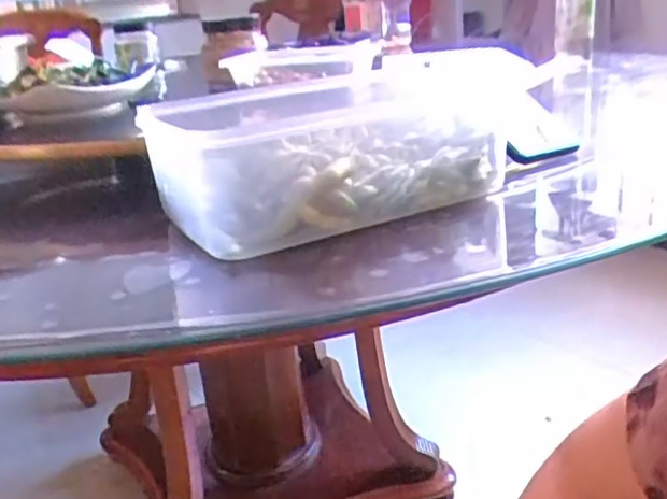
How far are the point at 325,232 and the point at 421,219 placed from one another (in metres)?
0.081

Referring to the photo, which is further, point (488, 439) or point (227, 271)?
point (488, 439)

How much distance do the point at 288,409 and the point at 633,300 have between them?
2.478 feet

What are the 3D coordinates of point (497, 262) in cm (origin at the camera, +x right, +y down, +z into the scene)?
(14.0, 1.1, 57.0)

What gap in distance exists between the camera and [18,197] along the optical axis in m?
0.767

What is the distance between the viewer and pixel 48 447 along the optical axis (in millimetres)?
1570

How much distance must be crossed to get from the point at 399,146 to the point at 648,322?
3.000ft

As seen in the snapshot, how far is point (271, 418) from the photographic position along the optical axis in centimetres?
150.1

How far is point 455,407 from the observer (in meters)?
1.272

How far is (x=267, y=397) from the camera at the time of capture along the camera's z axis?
4.815 feet

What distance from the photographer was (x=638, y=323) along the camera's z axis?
4.133ft

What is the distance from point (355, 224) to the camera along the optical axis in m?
0.474

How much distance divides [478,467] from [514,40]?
1.374 m

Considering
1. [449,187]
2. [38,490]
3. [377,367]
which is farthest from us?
[38,490]

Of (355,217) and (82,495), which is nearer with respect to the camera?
(355,217)

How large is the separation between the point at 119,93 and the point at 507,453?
3.324 ft

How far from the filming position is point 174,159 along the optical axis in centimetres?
47.4

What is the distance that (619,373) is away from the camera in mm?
1331

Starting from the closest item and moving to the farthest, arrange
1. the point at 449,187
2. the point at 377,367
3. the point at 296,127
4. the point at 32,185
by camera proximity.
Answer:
1. the point at 296,127
2. the point at 449,187
3. the point at 32,185
4. the point at 377,367

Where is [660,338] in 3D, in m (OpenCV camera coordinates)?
(0.623, 0.169, 1.278)

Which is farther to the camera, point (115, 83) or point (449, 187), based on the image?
point (115, 83)

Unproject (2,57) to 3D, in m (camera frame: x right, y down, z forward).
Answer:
(-0.432, -0.251, 0.873)

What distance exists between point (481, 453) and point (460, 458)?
4.3 centimetres
